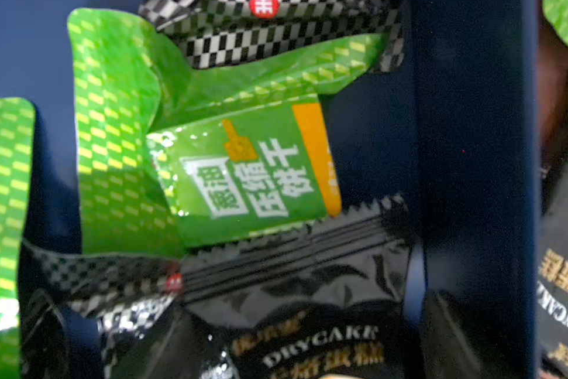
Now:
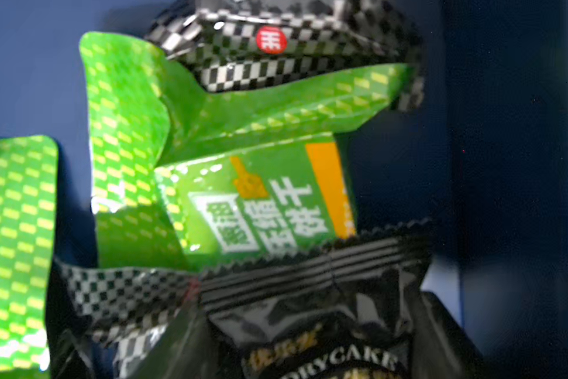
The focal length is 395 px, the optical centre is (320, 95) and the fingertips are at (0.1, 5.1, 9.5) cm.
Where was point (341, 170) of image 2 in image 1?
[325, 130]
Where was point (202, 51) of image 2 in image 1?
[196, 19]
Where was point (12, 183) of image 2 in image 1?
out of view
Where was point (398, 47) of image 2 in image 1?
[381, 6]
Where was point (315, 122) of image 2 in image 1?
[300, 88]
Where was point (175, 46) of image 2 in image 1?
[172, 13]
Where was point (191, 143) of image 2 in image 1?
[181, 113]
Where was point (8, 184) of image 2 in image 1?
out of view
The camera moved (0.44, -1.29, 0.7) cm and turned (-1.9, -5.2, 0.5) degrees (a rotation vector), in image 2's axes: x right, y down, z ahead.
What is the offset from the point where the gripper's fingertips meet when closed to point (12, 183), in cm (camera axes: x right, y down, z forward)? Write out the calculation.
In image 1: out of view, so can't triangulate
Depth by eye ≈ 10.0 cm
Right of the camera = (x − centre x) × depth / focal length = (12 − 320) × 10.0 / 395 = -7.8 cm
Down from the camera = (y − centre y) × depth / focal length = (183 − 95) × 10.0 / 395 = 2.2 cm
From the fingertips = (right, down, depth) − fingertips = (-7.8, 2.2, 10.0) − (0.1, 5.1, 9.5) = (-7.9, -2.9, 0.5) cm
Is that point where the fingertips would close? no
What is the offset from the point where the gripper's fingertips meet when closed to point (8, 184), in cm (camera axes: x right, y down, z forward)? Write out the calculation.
In image 1: out of view, so can't triangulate
Depth by eye ≈ 10.0 cm
Right of the camera = (x − centre x) × depth / focal length = (8 − 320) × 10.0 / 395 = -7.9 cm
Down from the camera = (y − centre y) × depth / focal length = (184 − 95) × 10.0 / 395 = 2.3 cm
From the fingertips = (right, down, depth) − fingertips = (-7.9, 2.3, 10.0) − (0.1, 5.1, 9.5) = (-8.0, -2.8, 0.5) cm
Is that point where the fingertips would close? no
